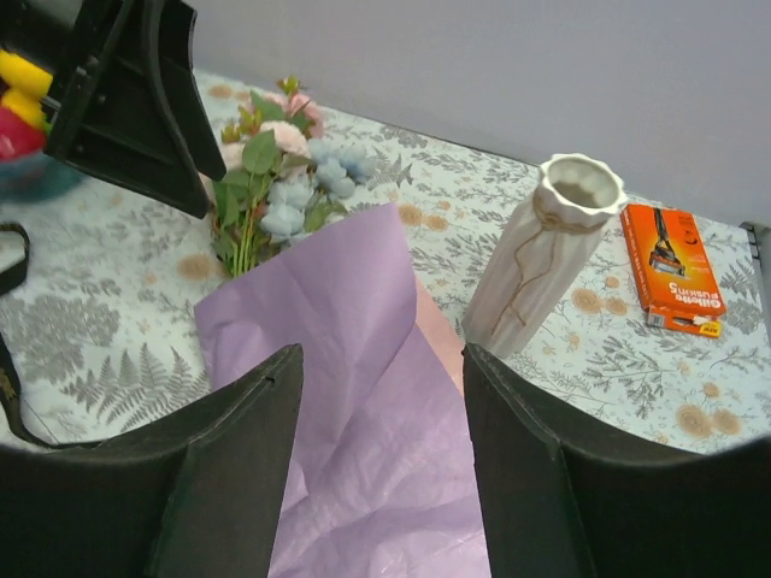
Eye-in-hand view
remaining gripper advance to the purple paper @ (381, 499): 0.058 m
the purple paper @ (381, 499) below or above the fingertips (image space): below
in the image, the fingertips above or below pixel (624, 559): above
